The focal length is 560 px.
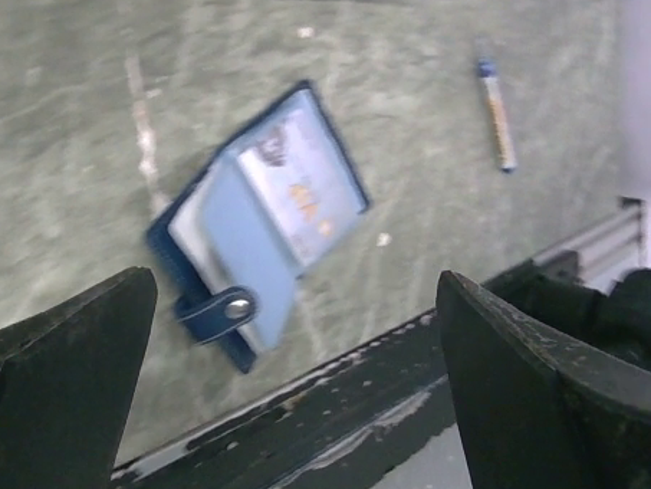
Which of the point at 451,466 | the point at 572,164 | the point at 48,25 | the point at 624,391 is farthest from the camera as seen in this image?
the point at 572,164

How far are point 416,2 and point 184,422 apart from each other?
1.085 ft

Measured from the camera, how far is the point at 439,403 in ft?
1.60

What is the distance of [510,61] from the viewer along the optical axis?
0.50 meters

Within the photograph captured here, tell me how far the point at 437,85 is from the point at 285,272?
20.3 centimetres

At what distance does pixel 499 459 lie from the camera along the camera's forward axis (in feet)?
0.31

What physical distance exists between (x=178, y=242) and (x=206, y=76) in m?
0.10

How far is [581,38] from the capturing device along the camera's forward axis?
0.58m

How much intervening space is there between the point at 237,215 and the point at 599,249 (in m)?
0.52

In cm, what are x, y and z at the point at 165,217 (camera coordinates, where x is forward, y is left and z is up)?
(27.9, 7.9, 1.3)

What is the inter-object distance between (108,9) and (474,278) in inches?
14.63

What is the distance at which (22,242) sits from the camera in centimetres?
25.9

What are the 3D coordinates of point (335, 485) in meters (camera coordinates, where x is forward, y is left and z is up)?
(0.417, -0.007, -0.174)

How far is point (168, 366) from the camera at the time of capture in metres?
0.32

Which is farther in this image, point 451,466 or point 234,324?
point 451,466

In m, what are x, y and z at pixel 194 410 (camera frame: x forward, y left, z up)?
(0.335, 0.077, -0.097)

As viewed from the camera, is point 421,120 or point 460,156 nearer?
point 421,120

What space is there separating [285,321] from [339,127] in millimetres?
134

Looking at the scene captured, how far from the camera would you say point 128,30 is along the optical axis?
0.28 meters

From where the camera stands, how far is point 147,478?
1.050 ft

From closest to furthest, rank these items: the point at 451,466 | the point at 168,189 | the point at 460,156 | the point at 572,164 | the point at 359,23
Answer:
the point at 168,189 < the point at 359,23 < the point at 460,156 < the point at 451,466 < the point at 572,164

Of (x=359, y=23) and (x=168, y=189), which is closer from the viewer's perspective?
(x=168, y=189)

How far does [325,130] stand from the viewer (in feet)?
1.17
